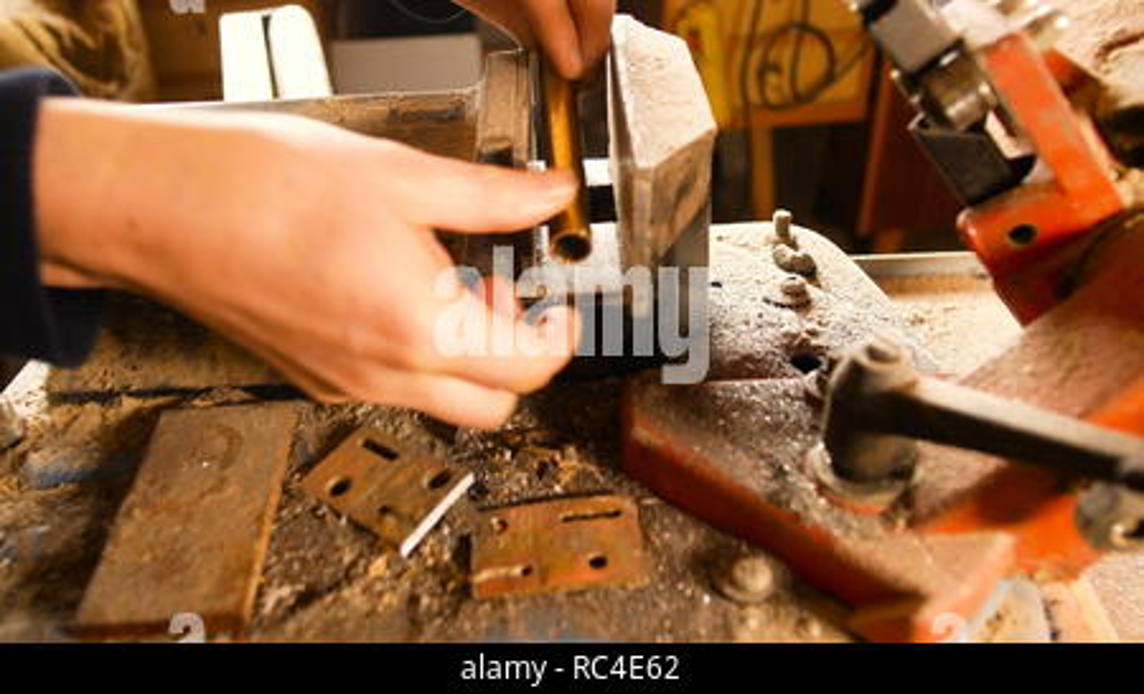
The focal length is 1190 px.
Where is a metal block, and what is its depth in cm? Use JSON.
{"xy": [657, 143], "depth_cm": 35.8}
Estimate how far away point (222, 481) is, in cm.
38.2
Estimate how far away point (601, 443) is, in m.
0.40
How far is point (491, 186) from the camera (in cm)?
34.3
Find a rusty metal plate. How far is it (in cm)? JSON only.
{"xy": [194, 522], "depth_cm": 36.8}
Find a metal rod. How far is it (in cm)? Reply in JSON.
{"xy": [565, 158], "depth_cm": 39.5}
